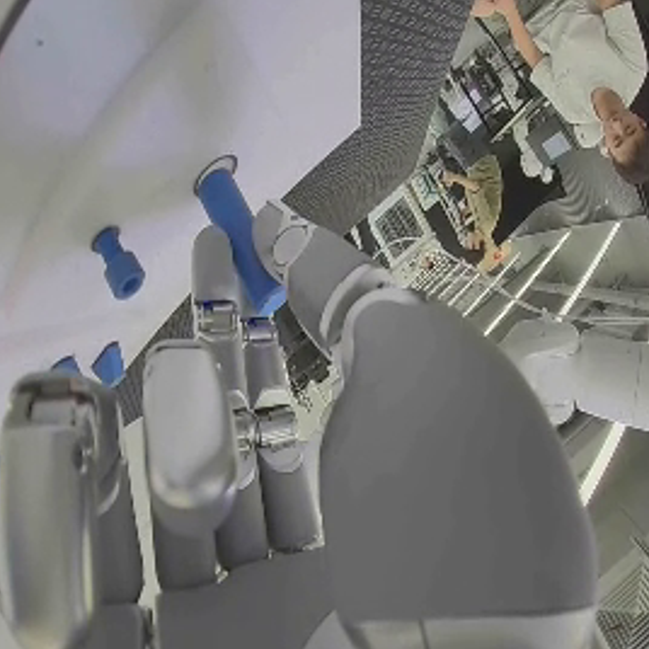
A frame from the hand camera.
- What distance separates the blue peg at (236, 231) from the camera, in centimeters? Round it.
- About 12 centimeters
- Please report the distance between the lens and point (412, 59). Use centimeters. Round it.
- About 18 centimeters
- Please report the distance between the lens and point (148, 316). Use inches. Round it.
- About 8 inches
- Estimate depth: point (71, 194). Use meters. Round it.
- About 0.08 meters
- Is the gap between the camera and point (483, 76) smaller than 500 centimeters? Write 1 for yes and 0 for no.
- 1
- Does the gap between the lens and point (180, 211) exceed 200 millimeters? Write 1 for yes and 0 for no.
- 0
